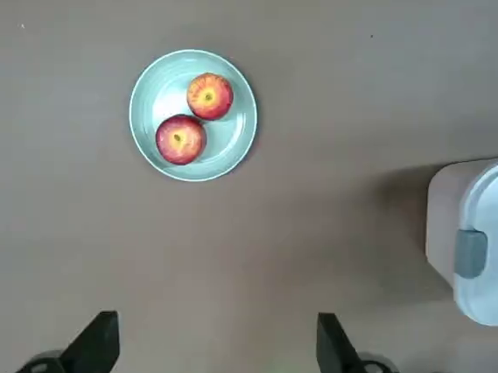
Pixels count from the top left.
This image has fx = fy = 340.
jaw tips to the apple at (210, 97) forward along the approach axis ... 13.7 inches
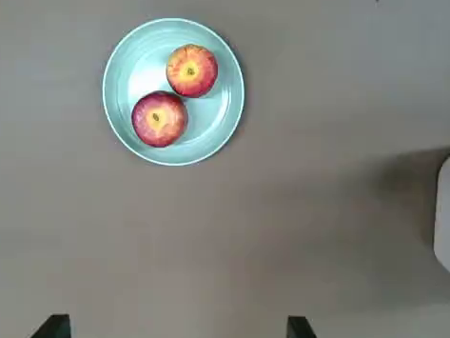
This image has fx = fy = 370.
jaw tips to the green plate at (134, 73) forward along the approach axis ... 15.6 inches
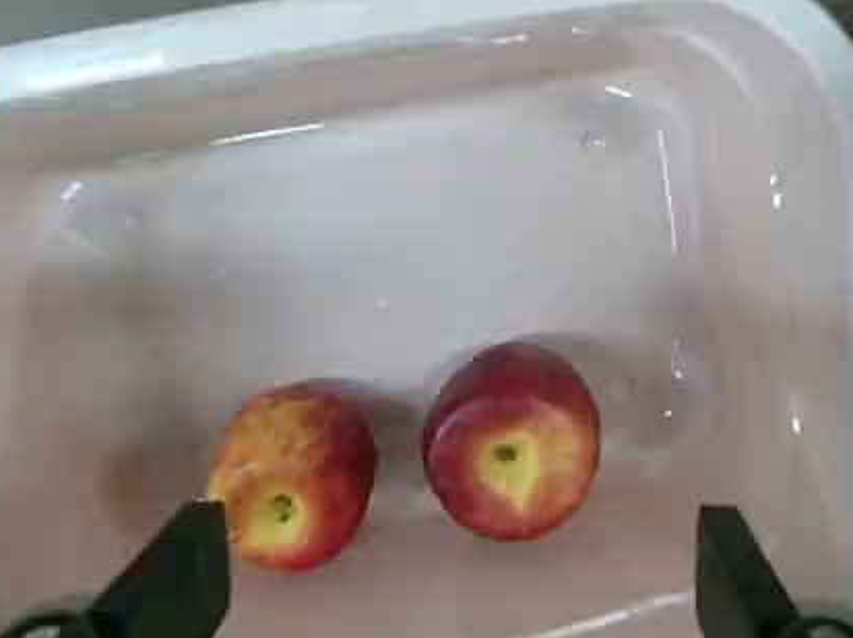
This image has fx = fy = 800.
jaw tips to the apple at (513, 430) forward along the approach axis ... 5.7 inches
